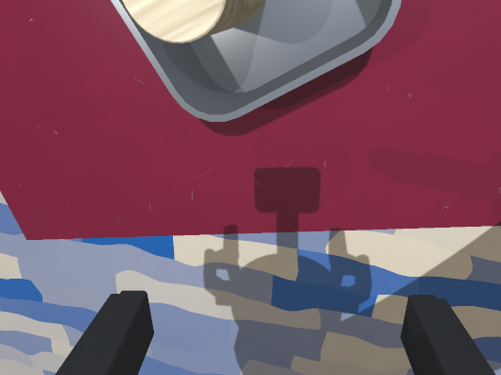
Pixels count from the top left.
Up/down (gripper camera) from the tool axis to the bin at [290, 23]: up
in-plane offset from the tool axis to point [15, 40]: left by 173 mm, up by 54 mm
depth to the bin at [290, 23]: 204 mm
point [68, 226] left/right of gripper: left
